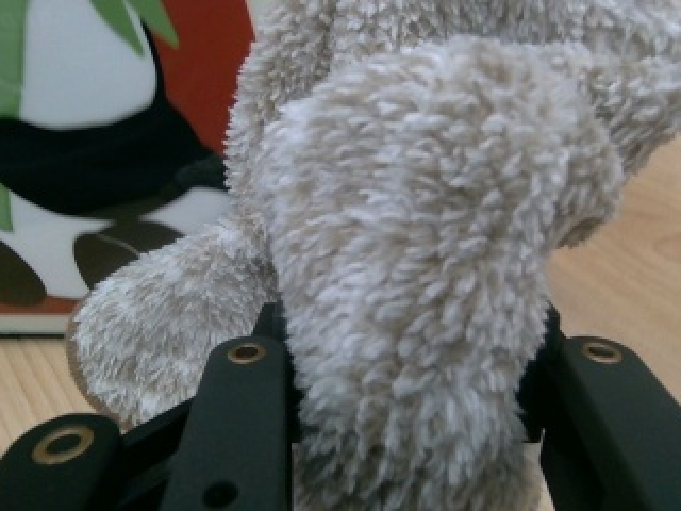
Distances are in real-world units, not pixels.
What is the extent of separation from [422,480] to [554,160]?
5.2 centimetres

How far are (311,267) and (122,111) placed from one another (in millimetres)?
78

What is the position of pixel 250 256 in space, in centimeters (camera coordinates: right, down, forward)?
(-2.0, 0.0, 10.4)

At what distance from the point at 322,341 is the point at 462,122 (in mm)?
40

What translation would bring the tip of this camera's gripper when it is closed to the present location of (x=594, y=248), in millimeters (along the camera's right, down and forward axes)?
(76, -9, 46)

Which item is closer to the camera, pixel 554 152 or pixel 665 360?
pixel 554 152

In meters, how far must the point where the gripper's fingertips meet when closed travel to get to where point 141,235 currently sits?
0.09

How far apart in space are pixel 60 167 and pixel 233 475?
0.12 m

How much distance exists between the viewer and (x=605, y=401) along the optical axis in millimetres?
60

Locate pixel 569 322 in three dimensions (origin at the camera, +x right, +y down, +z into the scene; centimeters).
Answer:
(7.5, 2.2, 14.8)

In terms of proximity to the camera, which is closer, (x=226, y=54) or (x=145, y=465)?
(x=145, y=465)

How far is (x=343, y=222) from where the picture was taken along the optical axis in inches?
2.90

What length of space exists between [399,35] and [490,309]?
49 mm

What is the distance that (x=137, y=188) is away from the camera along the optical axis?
0.445ft

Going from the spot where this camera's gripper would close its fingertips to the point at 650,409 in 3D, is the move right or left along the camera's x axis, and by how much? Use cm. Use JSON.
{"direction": "right", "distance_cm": 2.7}

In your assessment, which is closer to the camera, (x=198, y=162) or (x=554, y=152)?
(x=554, y=152)

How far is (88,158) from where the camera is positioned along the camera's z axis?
0.424 ft

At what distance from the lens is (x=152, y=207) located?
0.14 metres

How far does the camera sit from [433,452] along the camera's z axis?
0.07 metres

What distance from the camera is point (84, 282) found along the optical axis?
0.16 m

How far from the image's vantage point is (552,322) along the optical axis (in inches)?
3.11

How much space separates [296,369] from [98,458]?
30mm

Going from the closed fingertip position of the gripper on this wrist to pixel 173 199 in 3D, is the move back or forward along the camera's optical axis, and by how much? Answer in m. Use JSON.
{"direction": "forward", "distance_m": 0.020}

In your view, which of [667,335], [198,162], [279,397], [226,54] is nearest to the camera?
[279,397]

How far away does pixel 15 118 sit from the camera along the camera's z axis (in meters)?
0.12

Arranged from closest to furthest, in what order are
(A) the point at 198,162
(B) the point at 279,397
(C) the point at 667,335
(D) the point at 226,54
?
(B) the point at 279,397 < (D) the point at 226,54 < (A) the point at 198,162 < (C) the point at 667,335

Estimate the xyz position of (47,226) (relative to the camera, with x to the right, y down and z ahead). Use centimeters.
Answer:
(-9.2, -0.9, 14.8)
